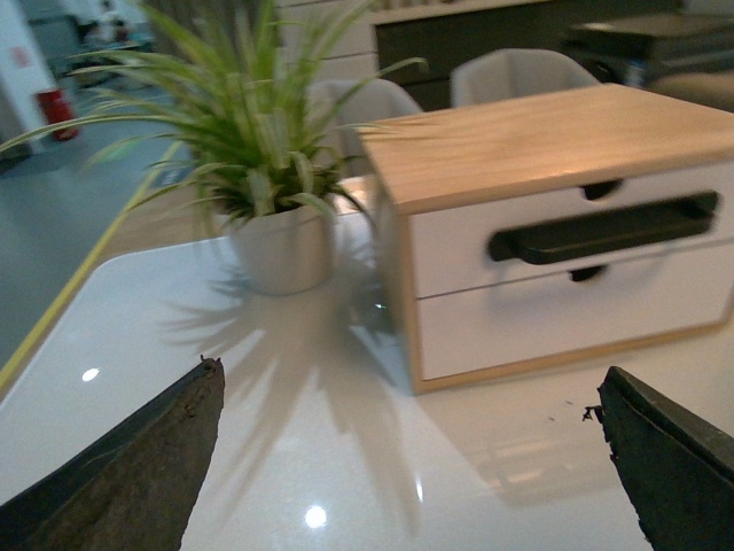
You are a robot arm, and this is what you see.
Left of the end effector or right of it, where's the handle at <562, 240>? right
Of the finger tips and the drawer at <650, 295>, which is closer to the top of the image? the drawer at <650, 295>
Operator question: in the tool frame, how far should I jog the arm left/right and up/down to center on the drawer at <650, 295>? right: 26.8 centimetres and down: 16.3 centimetres
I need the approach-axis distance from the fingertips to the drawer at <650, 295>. 29.8 centimetres
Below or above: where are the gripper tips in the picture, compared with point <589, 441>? above
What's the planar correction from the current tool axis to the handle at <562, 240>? right: 14.6 centimetres and down: 8.2 centimetres
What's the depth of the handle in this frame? 35.9 centimetres
